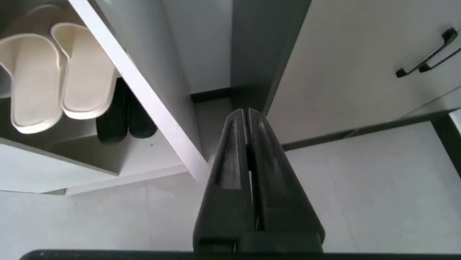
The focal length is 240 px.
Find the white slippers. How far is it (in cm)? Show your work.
Location: (82, 72)
Endpoints: (80, 25), (94, 117)
Size in pixels = √((94 − 80)² + (117 − 25)²) = 93 px
True size ≈ 14.8 cm
Distance = focal length × true size / size in pixels = 240 × 14.8 / 93 = 38.2 cm
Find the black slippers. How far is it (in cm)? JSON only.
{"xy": [127, 118], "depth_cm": 61.7}
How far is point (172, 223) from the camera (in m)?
0.93
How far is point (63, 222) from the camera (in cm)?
92.6
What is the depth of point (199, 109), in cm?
104.6
